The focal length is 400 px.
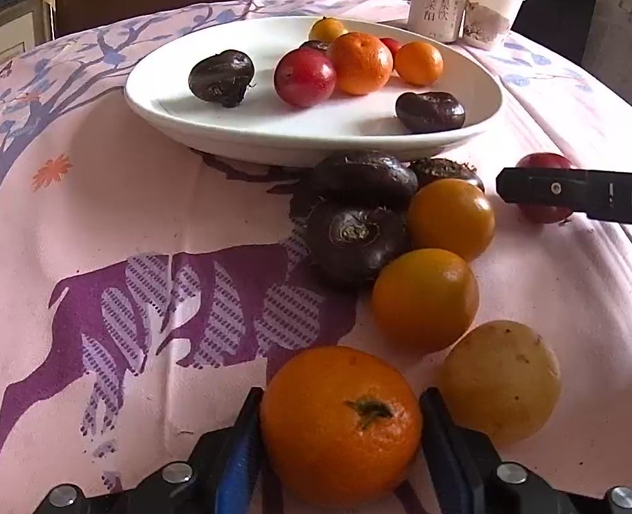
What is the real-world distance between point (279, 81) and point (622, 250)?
0.231 metres

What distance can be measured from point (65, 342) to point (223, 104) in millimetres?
176

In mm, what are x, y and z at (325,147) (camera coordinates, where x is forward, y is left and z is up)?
(163, -4, 46)

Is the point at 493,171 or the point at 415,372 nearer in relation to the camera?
the point at 415,372

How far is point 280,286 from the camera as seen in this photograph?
0.159 m

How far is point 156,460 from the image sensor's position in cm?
10.9

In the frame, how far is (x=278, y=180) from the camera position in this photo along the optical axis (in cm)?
20.4

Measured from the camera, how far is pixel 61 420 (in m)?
0.115

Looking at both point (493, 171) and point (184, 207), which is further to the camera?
point (493, 171)

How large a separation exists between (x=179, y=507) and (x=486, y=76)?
0.309 m

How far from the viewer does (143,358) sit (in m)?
0.135

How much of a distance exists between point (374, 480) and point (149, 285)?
121mm

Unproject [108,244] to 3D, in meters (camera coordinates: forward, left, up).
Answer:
(0.172, 0.100, 0.008)

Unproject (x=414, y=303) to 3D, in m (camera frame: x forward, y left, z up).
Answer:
(0.123, -0.031, -0.015)

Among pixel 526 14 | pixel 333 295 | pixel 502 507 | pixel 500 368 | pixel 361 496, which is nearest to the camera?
pixel 502 507

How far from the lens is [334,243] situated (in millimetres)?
150

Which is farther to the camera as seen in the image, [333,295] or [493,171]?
[493,171]

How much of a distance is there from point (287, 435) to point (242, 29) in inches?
13.58

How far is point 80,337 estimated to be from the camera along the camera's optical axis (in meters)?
0.137

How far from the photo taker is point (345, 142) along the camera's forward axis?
162mm

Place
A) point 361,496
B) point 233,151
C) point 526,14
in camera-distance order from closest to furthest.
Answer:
point 361,496, point 233,151, point 526,14

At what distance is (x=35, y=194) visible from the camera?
0.200 m

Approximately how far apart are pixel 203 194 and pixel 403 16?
0.465m
